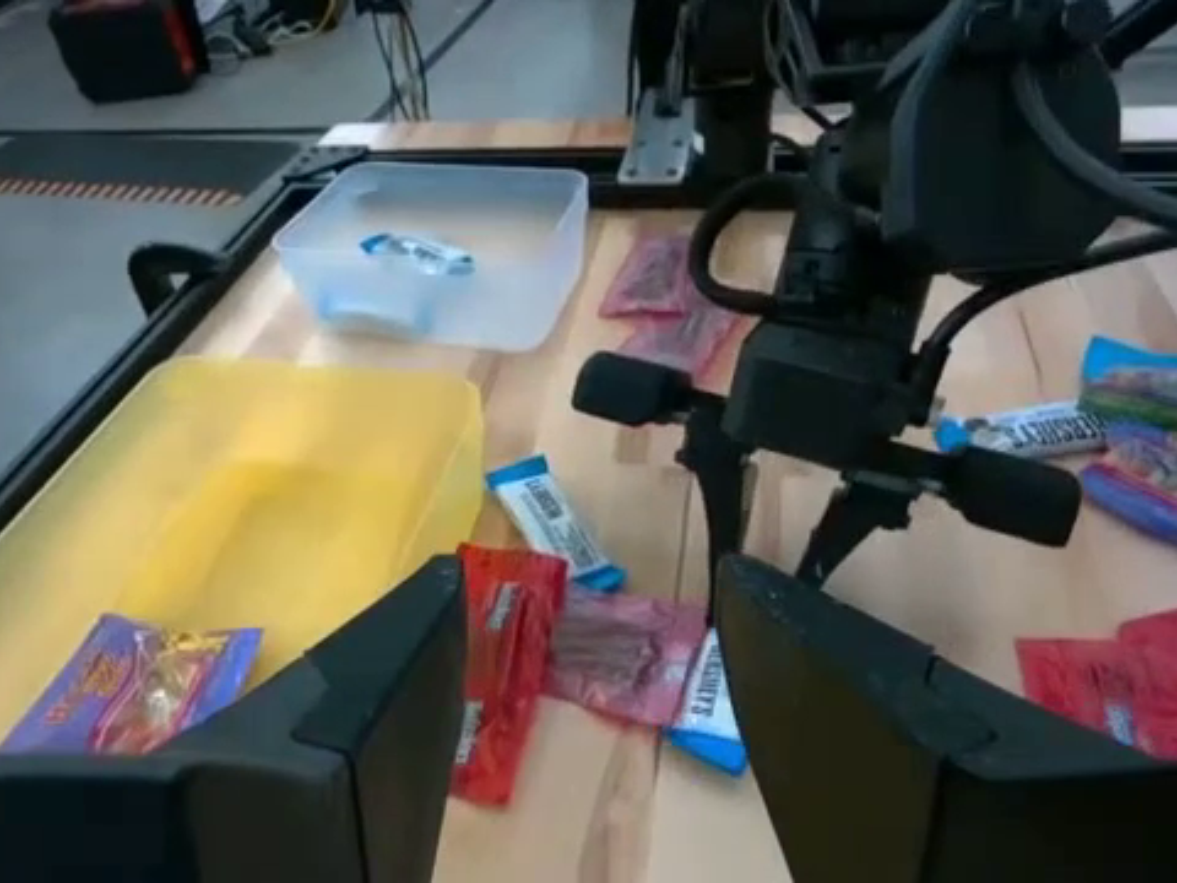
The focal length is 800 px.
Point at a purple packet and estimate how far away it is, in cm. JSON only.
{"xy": [148, 678], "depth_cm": 33.8}
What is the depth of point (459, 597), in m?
0.094
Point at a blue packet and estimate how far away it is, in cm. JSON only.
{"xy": [523, 486], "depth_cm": 40.2}
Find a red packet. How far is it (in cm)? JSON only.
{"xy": [518, 580], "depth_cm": 35.3}
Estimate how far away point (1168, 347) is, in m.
0.440
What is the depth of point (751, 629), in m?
0.093
